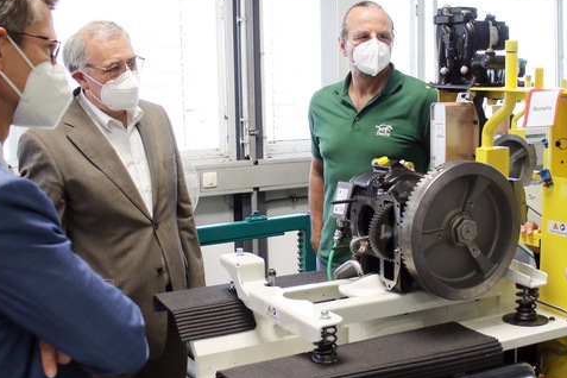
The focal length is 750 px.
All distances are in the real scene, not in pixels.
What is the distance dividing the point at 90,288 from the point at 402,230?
63cm

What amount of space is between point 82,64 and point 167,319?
80cm

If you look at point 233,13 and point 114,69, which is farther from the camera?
point 233,13

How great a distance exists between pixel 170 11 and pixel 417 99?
76.7 inches

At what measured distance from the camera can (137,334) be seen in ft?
3.83

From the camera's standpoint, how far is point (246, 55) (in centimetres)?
419

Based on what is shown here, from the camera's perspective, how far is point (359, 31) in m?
2.77

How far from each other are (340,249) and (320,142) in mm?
666

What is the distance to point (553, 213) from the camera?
175cm

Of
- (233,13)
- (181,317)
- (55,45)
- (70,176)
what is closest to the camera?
(55,45)

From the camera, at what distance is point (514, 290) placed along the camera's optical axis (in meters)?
1.70

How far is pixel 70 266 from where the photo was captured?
109 cm

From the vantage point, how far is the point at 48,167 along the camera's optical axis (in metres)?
2.10

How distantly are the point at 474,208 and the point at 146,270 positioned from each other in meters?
1.07

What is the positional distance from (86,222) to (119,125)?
33cm

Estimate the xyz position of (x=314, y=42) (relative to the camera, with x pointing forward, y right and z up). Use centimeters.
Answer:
(452, 19, 87)

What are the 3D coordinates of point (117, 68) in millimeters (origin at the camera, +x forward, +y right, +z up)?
(2253, -494, 357)

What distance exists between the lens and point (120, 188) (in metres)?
2.19

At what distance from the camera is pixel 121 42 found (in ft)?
7.50

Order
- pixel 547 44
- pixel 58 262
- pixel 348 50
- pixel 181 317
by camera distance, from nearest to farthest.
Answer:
pixel 58 262 → pixel 181 317 → pixel 348 50 → pixel 547 44

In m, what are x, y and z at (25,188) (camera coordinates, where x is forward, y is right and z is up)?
(1.07, -0.37, 0.00)

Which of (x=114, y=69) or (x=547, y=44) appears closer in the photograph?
(x=114, y=69)

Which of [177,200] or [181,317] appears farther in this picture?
[177,200]
